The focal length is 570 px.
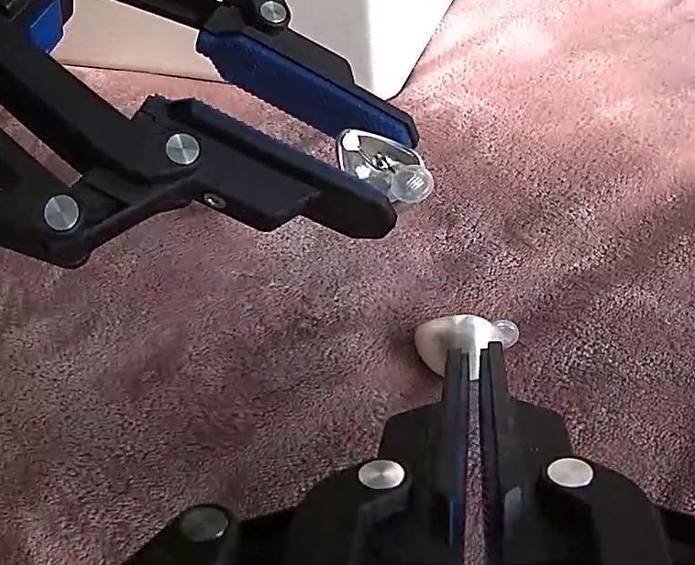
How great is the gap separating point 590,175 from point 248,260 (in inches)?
4.88

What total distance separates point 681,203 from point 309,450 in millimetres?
151

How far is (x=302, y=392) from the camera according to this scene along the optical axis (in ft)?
0.50

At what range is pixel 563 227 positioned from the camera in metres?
0.18

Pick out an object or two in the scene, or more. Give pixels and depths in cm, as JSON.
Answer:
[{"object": "bedspread", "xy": [657, 177], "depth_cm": 18.4}, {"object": "earring", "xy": [374, 160], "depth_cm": 13.3}]

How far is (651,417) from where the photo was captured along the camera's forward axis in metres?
0.13

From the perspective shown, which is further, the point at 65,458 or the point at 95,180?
the point at 65,458

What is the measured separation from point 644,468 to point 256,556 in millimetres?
98

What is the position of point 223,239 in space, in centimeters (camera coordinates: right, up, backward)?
(-4.2, 1.3, -18.6)

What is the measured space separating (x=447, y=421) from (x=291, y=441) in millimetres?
63

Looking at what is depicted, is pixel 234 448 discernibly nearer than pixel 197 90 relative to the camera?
Yes

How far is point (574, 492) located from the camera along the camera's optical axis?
2.78 inches

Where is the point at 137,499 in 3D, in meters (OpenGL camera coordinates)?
(-0.059, -0.059, -0.138)

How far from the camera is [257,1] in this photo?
128mm

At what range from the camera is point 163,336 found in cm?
16.7

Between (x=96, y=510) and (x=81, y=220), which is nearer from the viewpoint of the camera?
(x=81, y=220)

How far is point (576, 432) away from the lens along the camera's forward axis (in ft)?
0.43

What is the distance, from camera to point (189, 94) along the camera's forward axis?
24.4 cm
